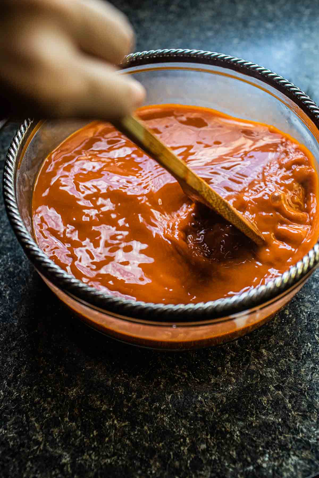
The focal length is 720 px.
Operator: Need depth of the wooden spoon at x=186, y=176 from the camera. I need it in centimetres.
Robot: About 55.1 cm.
